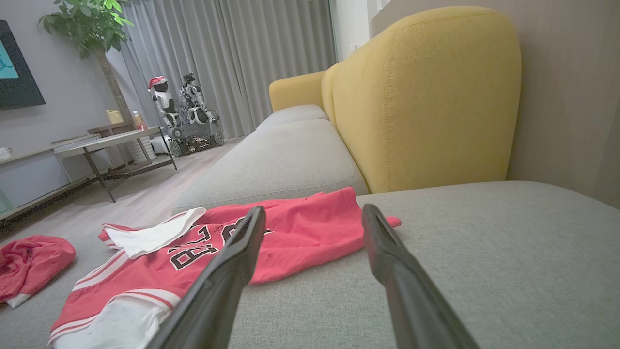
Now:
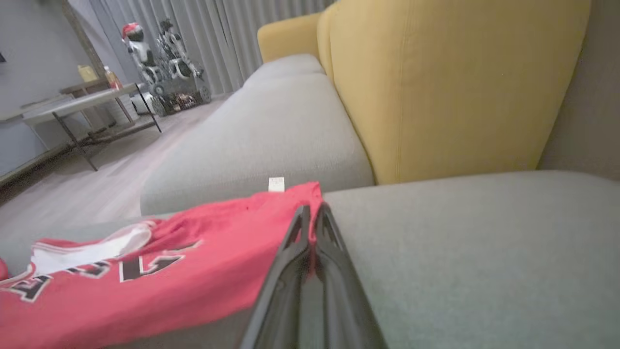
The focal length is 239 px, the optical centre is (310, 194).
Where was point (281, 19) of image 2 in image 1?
[290, 76]
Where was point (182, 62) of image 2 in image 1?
[201, 110]
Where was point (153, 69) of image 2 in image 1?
[173, 115]
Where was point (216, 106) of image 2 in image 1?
[229, 147]
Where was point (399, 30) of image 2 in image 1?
[383, 82]
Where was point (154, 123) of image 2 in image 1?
[171, 161]
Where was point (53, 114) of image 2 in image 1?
[83, 149]
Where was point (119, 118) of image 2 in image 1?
[137, 157]
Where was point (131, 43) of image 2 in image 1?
[155, 93]
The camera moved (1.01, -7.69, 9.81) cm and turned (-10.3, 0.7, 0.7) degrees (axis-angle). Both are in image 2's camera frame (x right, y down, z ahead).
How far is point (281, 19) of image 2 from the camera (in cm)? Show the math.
In image 1: (290, 76)
Lens distortion: small
Corrected for the turn = (290, 76) rotated by (10.3, -0.7, -0.7) degrees = (283, 17)
Shift in x = 283 − 281 = 2 px, too small to triangulate
Depth ≈ 298.1 cm
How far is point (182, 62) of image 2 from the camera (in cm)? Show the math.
In image 1: (201, 110)
Lens distortion: small
Corrected for the turn = (201, 110) rotated by (10.3, -0.7, -0.7) degrees = (187, 59)
Shift in x = 187 − 182 = 5 px, too small to triangulate
Depth ≈ 283.0 cm
